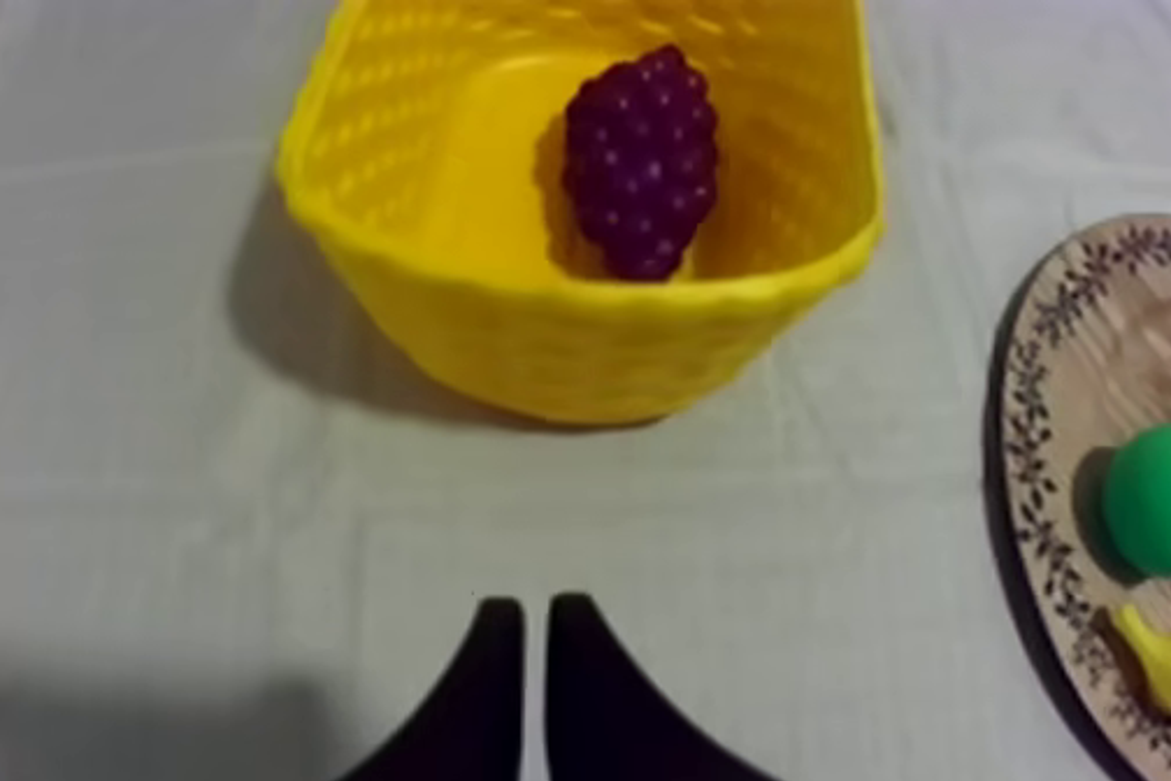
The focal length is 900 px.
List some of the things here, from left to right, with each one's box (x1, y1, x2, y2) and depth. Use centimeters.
yellow plastic basket: [279, 0, 881, 423]; 38.5 cm
dark red toy fruit: [562, 46, 718, 281]; 34.7 cm

